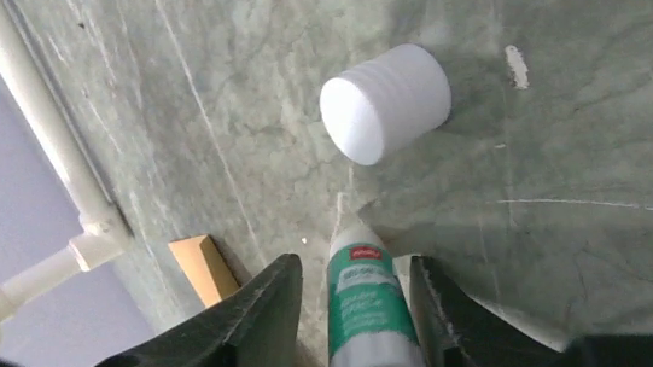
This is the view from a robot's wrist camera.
how far the white cap @ (384,104) from gripper fingers
Answer:
Around 0.061 m, I'd say.
Please report the left/right offset of the green label from the gripper.
Answer:
About 0.003 m to the right, I think.
distance camera the green label
Answer:
That's 0.122 m.
